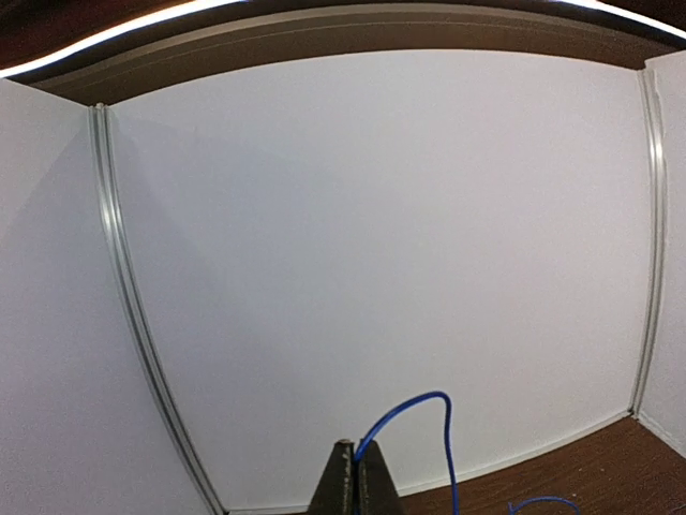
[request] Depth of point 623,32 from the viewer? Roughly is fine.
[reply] approximately 2.27 m
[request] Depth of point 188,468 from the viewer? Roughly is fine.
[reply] approximately 0.66 m
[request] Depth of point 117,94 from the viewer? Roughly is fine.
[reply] approximately 2.41 m
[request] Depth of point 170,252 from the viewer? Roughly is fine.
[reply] approximately 0.60 m
